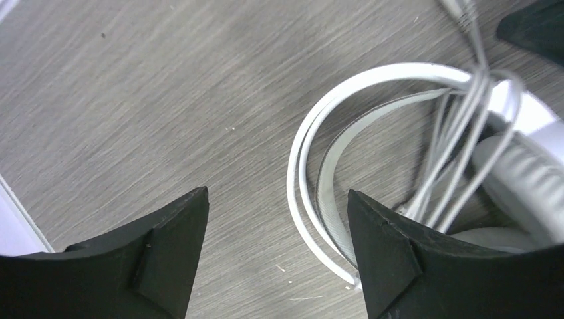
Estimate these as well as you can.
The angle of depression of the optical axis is 74 deg.
